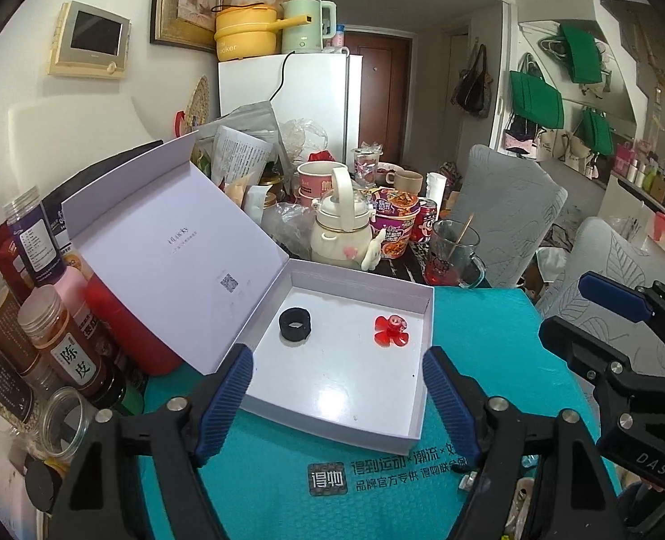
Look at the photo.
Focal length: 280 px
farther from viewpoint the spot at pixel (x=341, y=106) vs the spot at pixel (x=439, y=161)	the spot at pixel (x=439, y=161)
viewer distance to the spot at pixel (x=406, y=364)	33.1 centimetres
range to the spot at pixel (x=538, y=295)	132.5 centimetres
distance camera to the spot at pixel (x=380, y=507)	19.3 centimetres
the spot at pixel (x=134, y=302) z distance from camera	22.7 centimetres
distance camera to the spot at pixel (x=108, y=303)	22.2 centimetres
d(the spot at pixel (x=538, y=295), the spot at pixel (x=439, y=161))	192.6 centimetres
